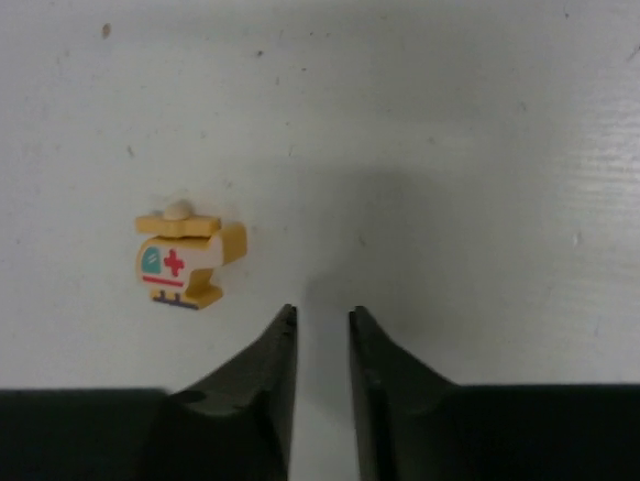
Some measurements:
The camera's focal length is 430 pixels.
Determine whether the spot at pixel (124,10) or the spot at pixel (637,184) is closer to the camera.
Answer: spot at pixel (637,184)
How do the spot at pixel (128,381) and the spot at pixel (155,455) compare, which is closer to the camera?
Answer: spot at pixel (155,455)
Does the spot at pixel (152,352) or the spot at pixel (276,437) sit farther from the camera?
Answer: spot at pixel (152,352)
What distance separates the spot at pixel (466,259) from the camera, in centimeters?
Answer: 13.8
